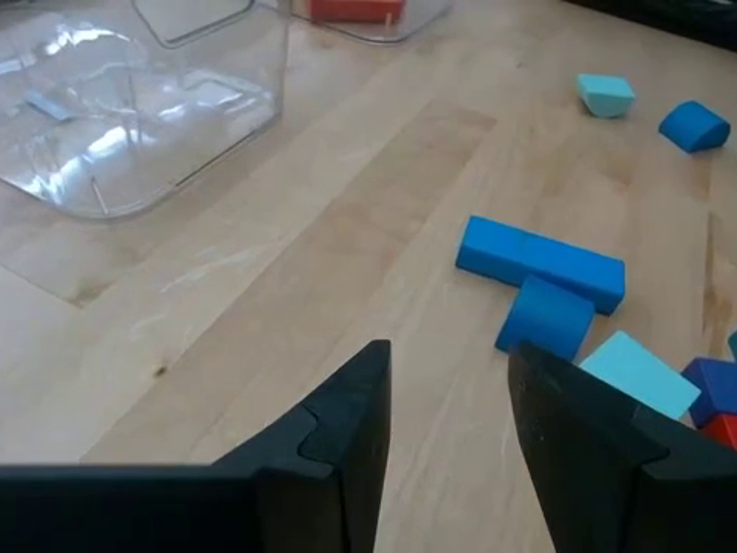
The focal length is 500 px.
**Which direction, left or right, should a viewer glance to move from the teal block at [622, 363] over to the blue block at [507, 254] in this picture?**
left

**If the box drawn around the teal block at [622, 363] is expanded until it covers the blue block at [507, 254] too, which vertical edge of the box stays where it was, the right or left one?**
right

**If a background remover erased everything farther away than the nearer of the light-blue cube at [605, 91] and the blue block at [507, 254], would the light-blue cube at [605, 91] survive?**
no

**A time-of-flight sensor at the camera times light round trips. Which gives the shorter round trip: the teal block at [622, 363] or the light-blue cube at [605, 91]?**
the teal block

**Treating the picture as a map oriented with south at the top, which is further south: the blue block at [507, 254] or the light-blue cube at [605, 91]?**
the light-blue cube

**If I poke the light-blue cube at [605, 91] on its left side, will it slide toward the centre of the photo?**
no

